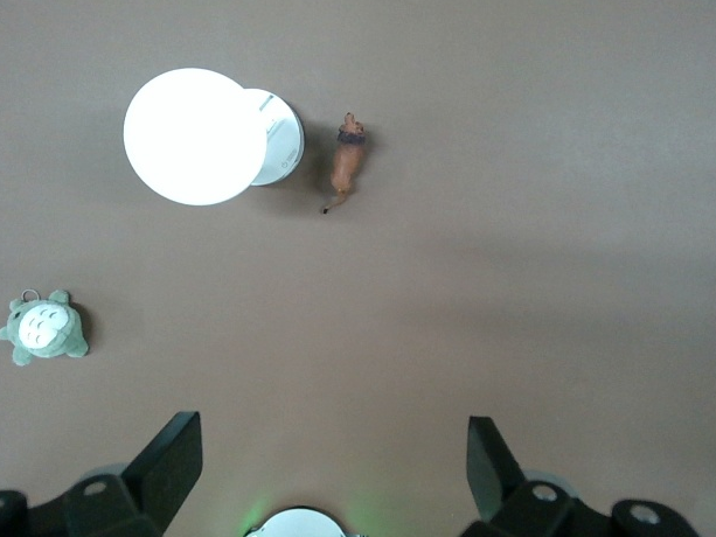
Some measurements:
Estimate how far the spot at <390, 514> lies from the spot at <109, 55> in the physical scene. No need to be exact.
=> Approximately 31 inches.
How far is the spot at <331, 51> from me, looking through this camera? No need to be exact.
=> Approximately 23 inches.
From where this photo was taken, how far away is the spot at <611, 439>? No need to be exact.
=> Approximately 27 inches.
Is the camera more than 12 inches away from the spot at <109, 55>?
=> Yes.
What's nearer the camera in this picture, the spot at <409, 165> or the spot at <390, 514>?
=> The spot at <409, 165>.
